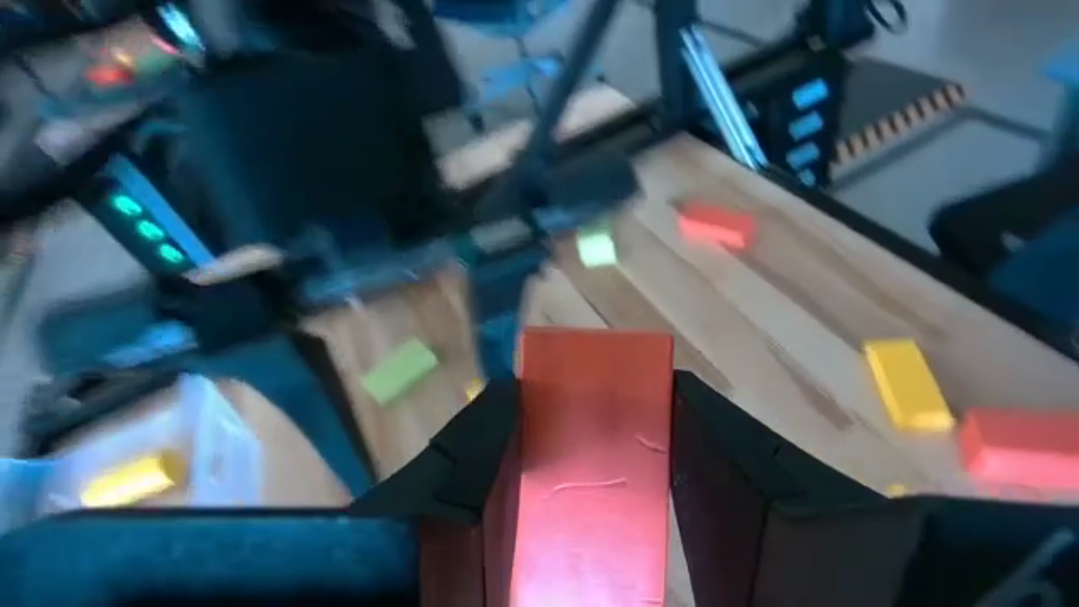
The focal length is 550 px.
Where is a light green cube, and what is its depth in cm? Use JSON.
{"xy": [410, 363], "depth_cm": 46.8}
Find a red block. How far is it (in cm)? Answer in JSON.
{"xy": [1017, 444], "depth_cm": 29.5}
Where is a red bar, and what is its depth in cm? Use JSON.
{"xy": [590, 550], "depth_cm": 10.1}
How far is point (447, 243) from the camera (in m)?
0.18
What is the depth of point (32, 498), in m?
0.44
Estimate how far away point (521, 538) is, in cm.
10.3
